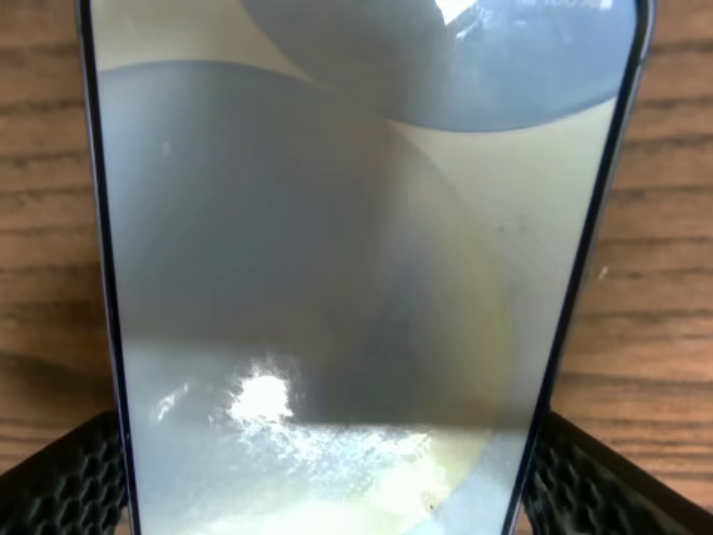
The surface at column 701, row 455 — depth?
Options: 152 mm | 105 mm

105 mm

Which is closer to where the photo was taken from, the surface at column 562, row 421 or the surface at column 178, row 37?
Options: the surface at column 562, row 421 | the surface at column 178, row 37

the surface at column 178, row 37

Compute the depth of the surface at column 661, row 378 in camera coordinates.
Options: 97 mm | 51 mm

97 mm

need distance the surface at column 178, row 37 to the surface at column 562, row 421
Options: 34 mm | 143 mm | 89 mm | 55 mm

89 mm

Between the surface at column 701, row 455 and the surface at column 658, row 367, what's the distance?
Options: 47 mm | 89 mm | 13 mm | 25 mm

25 mm

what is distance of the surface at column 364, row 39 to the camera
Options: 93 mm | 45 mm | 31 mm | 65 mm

65 mm

